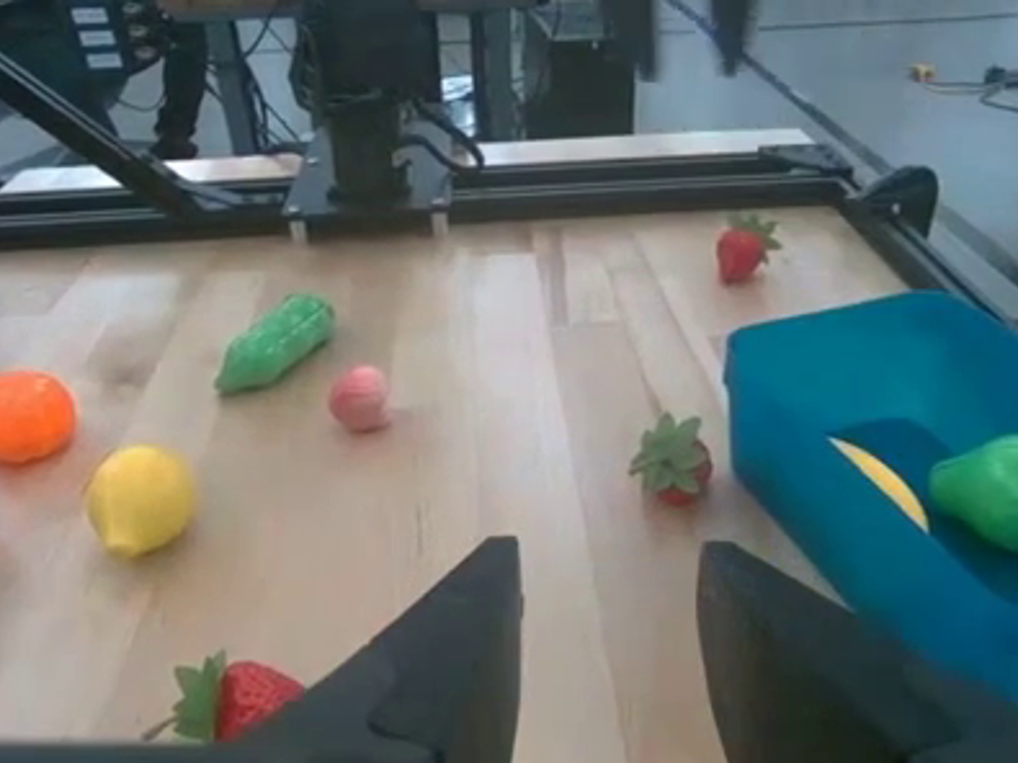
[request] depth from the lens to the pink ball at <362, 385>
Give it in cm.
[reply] 43.1 centimeters.
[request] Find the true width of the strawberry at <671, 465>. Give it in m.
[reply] 0.036 meters.
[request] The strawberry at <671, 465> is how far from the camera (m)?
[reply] 0.382 meters.
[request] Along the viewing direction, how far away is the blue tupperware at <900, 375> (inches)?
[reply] 16.7 inches.
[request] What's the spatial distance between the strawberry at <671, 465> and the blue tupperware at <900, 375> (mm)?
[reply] 138 millimeters.
